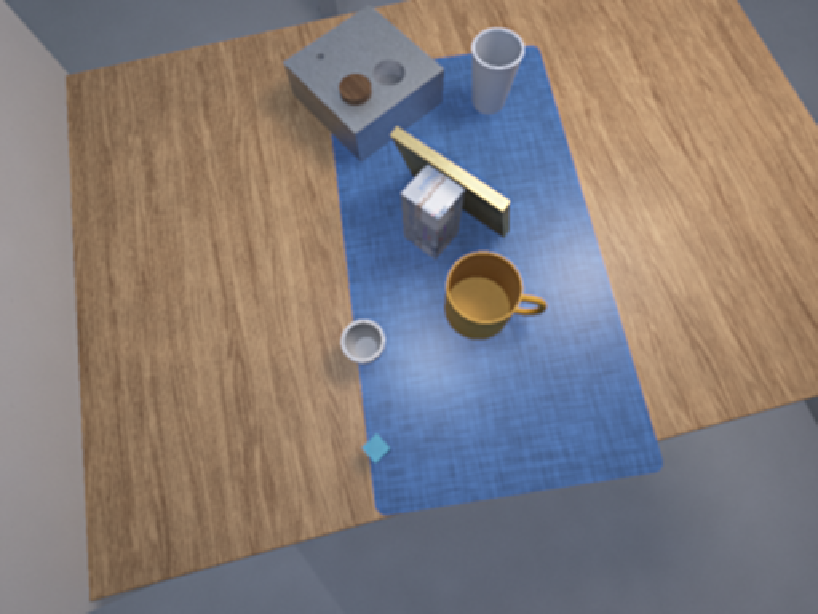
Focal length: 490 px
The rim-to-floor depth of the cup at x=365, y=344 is 40 mm.
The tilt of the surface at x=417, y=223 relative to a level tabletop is 90°.
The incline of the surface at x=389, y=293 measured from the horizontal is 0°.
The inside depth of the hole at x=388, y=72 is 28 mm.
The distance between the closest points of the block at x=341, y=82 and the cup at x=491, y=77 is 42 mm.
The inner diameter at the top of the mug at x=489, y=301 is 90 mm.
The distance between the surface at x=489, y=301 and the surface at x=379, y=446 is 246 mm.
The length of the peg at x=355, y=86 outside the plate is 12 mm.
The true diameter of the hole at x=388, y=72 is 49 mm.
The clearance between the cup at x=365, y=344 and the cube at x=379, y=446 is 89 mm.
